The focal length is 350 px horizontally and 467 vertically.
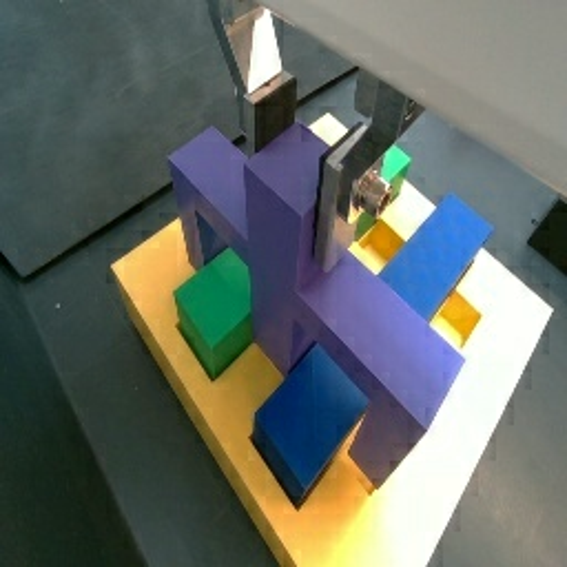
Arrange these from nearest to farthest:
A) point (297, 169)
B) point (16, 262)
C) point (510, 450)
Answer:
point (297, 169) → point (510, 450) → point (16, 262)

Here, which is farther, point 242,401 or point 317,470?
point 242,401

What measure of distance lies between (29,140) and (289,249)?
0.869 feet

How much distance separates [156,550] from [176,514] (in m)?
0.018

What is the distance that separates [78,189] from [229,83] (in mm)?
175

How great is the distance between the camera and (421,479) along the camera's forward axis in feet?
0.637

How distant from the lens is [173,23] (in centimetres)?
33.7

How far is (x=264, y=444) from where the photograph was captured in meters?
0.183

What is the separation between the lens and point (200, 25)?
0.352 m

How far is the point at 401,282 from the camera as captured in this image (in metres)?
0.221

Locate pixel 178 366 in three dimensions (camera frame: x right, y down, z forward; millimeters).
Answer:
(-60, 37, 213)

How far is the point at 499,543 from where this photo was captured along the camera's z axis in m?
0.231

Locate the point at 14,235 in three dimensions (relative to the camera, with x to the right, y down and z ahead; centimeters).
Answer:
(-21.4, -3.1, 28.0)

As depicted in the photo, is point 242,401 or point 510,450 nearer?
point 242,401

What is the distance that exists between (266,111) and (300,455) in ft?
0.387

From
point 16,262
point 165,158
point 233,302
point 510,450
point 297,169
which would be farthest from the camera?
point 165,158

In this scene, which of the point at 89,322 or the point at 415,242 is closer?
the point at 415,242

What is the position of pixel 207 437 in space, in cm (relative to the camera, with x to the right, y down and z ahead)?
(-4.5, 7.4, 22.5)

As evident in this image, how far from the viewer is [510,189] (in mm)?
403

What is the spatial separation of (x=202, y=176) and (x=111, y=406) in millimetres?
151

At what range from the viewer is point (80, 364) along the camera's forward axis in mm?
263

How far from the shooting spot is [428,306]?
8.38 inches

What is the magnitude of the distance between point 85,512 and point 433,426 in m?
0.203
